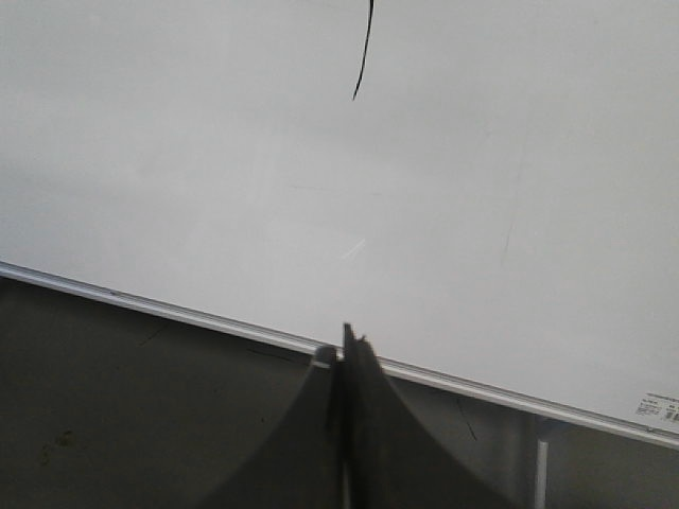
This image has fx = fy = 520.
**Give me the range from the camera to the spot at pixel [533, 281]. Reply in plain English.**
In camera coordinates, the spot at pixel [533, 281] has a depth of 427 mm.

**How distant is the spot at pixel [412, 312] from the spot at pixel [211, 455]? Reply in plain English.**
The 3D distance between the spot at pixel [211, 455] and the spot at pixel [412, 312] comes to 782 mm.

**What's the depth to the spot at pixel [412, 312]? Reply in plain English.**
Relative to the camera, the spot at pixel [412, 312] sits at a depth of 463 mm.

